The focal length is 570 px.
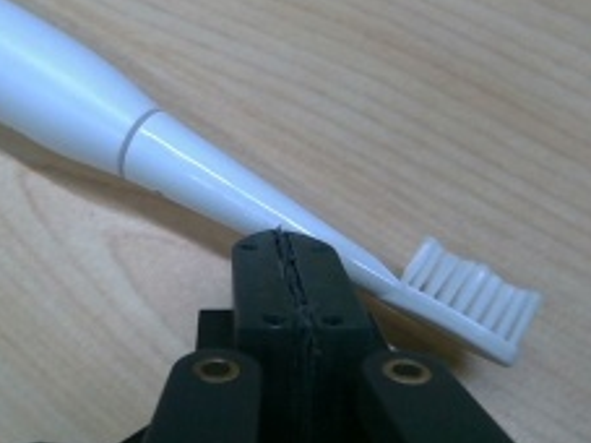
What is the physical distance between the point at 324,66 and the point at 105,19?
0.186 feet

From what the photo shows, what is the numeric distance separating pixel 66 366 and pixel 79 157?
43 mm

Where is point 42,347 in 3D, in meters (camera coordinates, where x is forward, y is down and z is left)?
(0.110, 0.026, 0.052)

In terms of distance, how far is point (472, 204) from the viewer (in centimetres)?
12.7

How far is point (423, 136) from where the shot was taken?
0.133 m

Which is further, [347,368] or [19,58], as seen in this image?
[19,58]

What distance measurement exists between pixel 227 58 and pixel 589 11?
89 millimetres

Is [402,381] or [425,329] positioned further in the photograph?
[425,329]

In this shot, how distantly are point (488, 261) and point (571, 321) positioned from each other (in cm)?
1.9

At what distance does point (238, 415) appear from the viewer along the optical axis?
62 mm

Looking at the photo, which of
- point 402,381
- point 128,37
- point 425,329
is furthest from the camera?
point 128,37

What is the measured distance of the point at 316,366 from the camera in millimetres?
75

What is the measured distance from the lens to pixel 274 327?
0.077 metres

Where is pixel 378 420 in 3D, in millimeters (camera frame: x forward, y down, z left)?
(65, 23, -9)

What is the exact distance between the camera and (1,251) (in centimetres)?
11.7

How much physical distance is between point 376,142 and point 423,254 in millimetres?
44

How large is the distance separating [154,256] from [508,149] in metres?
0.082

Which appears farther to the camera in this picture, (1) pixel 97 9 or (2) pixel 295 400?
(1) pixel 97 9

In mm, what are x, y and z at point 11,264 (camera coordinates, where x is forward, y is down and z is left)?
(116, 9, 61)

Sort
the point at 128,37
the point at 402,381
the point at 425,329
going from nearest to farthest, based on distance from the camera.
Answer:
the point at 402,381 < the point at 425,329 < the point at 128,37

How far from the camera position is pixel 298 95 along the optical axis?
0.135 meters

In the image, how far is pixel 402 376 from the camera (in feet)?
0.236

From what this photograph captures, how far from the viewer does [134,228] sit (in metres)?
0.121
